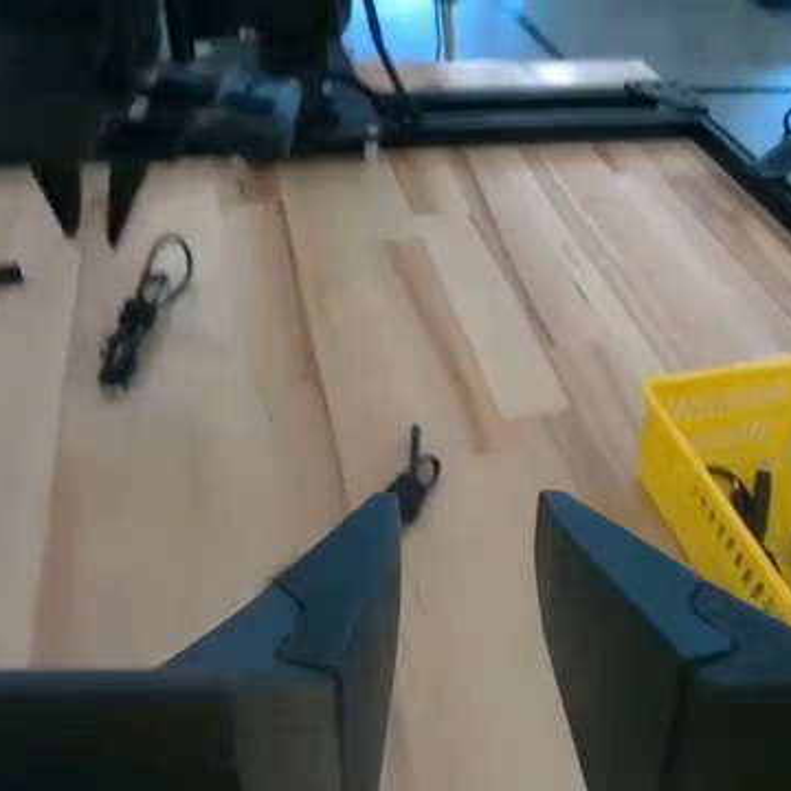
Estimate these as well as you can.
Input: In the camera view, which horizontal direction from the gripper is the yellow basket located at (781, 416) in?
Output: right
Input: would the gripper's fingertips end up beyond the yellow basket located at (781, 416) after going 0.6 m forward?
Output: yep
